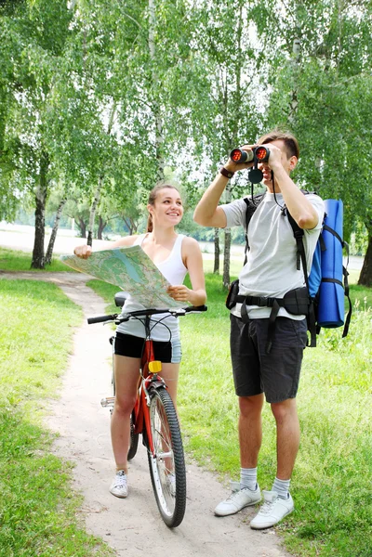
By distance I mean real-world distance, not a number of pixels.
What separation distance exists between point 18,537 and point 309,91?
1305 centimetres

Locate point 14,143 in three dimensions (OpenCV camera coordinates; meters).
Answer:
(-5.90, -4.65, 18.97)

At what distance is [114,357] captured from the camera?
369 cm

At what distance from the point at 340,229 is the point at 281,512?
6.04 ft

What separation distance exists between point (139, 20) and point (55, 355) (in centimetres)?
1082

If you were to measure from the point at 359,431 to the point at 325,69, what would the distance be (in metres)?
13.2

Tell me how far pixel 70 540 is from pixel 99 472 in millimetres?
1078

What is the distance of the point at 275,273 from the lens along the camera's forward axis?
11.1 ft

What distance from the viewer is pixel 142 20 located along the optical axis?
13.6 metres

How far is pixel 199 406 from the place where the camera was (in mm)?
5777

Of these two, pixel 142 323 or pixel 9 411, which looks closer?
pixel 142 323

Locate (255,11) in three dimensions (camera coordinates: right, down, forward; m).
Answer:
(1.90, -7.32, 15.10)

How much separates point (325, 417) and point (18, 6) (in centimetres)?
1641

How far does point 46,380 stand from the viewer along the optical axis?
6.44m

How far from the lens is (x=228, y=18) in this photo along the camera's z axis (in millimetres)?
14383

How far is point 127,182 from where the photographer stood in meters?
16.3

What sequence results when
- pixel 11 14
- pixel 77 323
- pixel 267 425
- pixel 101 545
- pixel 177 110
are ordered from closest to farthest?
pixel 101 545, pixel 267 425, pixel 77 323, pixel 177 110, pixel 11 14

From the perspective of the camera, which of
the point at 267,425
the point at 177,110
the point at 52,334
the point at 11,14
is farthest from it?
the point at 11,14

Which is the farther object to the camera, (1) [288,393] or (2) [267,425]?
(2) [267,425]

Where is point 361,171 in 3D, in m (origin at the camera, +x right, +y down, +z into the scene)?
(4.76, -2.92, 14.99)

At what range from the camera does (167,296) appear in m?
3.38

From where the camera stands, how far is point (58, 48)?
17.3 m

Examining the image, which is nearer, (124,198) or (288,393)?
(288,393)
